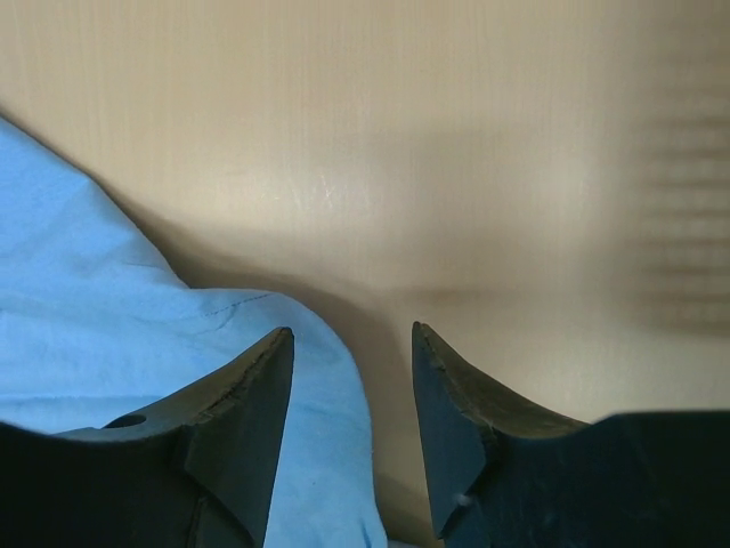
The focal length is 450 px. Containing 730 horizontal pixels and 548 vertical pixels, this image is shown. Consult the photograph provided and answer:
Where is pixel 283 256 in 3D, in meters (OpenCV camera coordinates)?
(-0.039, -0.010, 0.210)

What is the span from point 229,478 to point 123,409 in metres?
0.199

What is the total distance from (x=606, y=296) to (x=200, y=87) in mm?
197

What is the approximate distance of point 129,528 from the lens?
0.055 m

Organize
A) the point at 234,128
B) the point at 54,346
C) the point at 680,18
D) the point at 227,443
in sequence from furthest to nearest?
the point at 54,346 → the point at 234,128 → the point at 680,18 → the point at 227,443

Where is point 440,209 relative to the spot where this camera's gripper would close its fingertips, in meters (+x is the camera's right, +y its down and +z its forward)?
(0.036, -0.047, 0.038)

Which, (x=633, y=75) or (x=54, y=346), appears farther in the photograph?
(x=54, y=346)

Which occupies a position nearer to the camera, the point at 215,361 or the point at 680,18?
the point at 680,18

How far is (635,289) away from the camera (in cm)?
17.4

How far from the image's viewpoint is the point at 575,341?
18.3 centimetres

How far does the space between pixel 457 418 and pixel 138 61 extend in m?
0.223

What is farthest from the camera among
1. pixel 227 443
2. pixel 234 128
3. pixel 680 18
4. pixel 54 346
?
pixel 54 346

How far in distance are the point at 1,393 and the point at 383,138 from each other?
271mm

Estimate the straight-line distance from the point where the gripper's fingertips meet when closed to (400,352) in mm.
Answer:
60

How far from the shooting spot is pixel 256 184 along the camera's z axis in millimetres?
206

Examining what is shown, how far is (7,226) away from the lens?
239 millimetres

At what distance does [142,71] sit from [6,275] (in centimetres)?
13.3

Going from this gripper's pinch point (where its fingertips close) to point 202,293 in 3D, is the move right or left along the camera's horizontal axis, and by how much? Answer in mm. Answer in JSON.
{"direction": "left", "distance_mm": 64}

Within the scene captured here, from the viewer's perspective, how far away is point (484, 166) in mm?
179

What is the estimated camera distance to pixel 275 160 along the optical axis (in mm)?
202

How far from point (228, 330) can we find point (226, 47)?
12.6 cm

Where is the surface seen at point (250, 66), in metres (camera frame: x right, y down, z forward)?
(-0.051, -0.093, 0.197)

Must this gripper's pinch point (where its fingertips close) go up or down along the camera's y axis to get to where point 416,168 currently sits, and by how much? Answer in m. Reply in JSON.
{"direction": "up", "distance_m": 0.064}

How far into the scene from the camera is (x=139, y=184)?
0.223 meters

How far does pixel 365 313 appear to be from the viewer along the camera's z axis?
0.205 meters

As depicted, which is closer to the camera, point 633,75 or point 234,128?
point 633,75

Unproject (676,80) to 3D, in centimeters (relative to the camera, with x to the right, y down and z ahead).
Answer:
(11.0, -7.0, 15.8)
